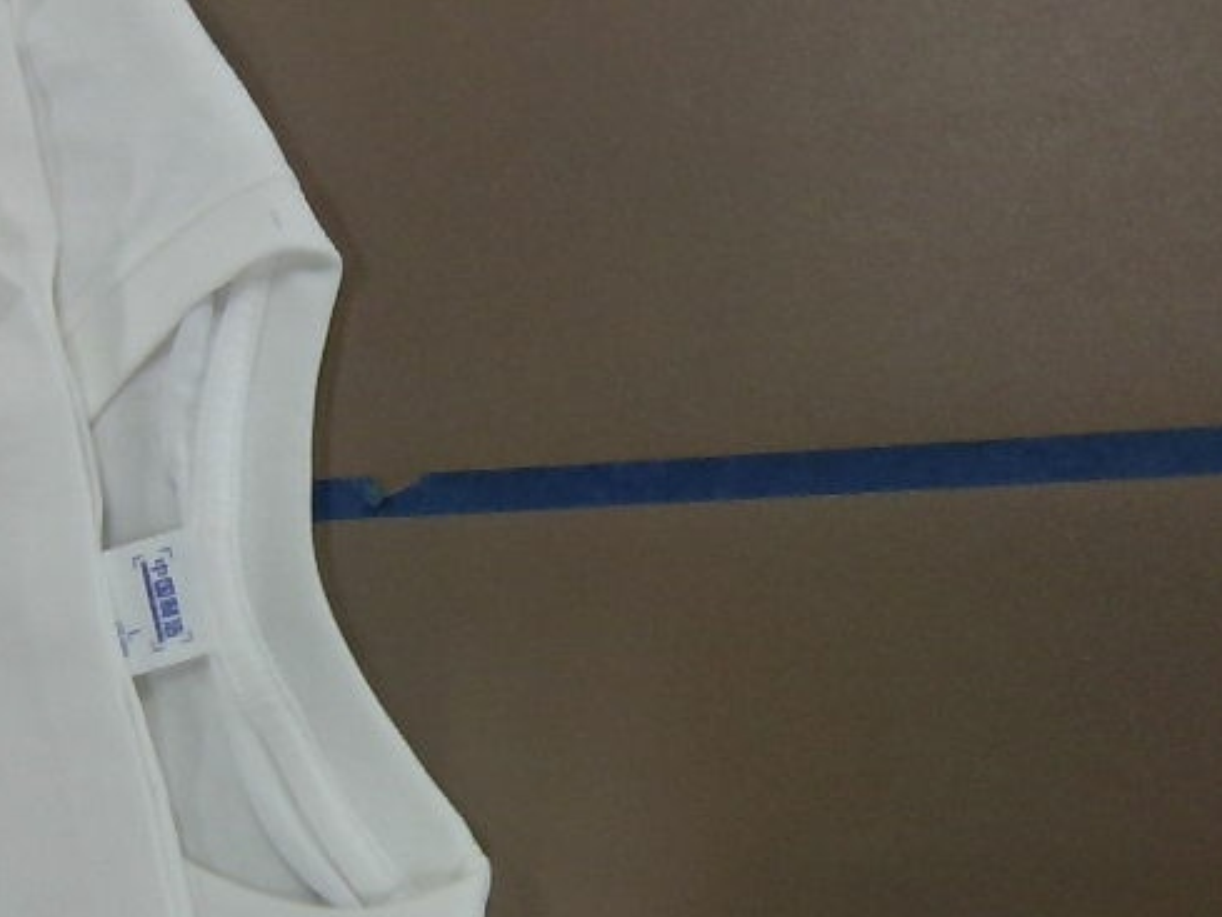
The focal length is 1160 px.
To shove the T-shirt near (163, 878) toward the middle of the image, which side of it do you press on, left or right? left
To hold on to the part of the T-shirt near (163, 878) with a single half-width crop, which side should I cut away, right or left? right
